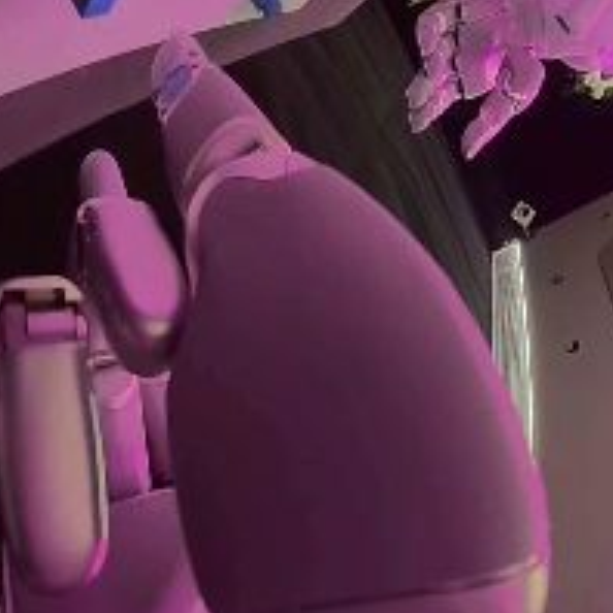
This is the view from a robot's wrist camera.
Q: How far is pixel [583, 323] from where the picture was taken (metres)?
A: 2.31
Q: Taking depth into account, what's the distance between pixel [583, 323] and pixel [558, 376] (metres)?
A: 0.34
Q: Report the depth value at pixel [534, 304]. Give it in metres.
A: 2.80
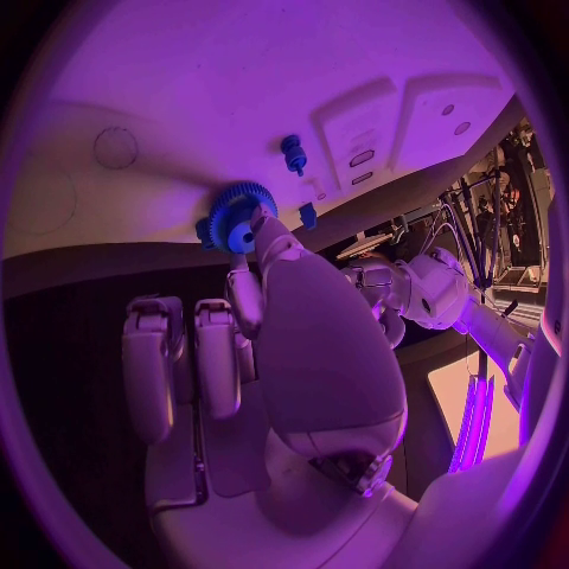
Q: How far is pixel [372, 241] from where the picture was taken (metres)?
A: 1.36
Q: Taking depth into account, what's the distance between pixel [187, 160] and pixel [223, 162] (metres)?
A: 0.02
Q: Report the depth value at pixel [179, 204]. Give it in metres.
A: 0.10
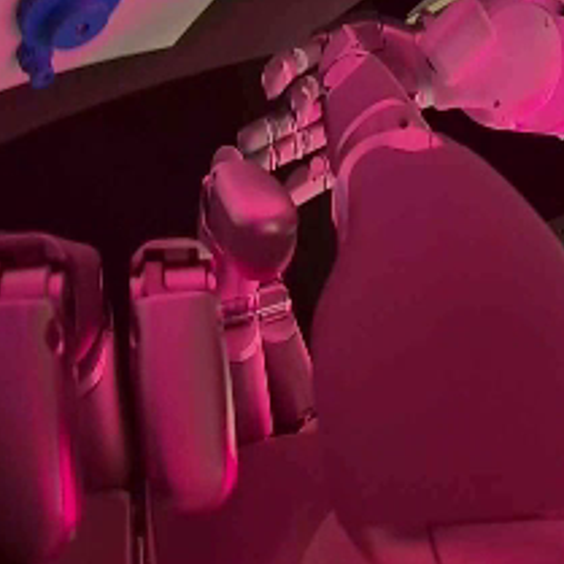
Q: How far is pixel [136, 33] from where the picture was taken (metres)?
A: 0.26
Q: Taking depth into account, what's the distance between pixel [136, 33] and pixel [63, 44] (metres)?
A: 0.11
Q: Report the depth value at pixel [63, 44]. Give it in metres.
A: 0.17
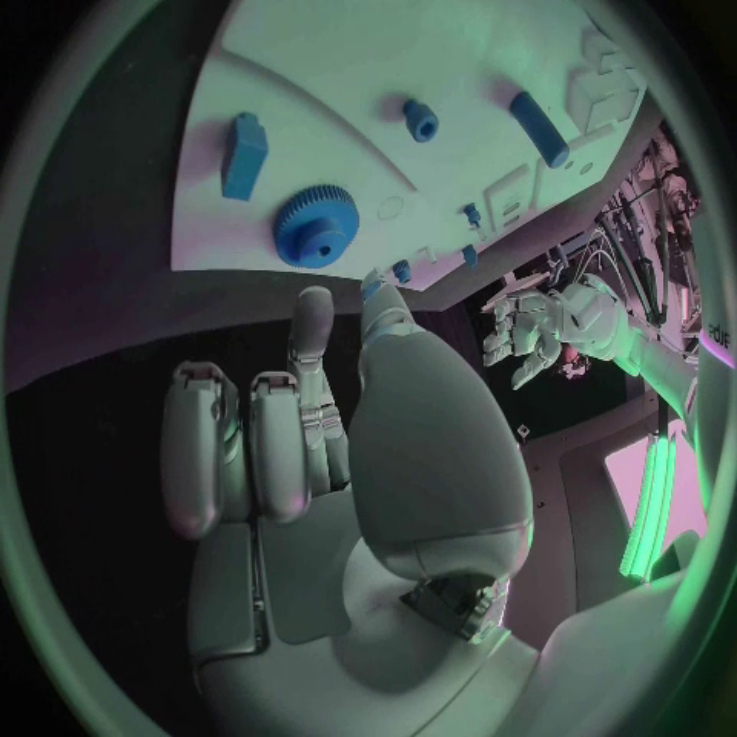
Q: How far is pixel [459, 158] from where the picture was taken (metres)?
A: 0.11
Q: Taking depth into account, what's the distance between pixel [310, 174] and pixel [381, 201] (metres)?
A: 0.06
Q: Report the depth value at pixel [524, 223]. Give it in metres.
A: 0.25
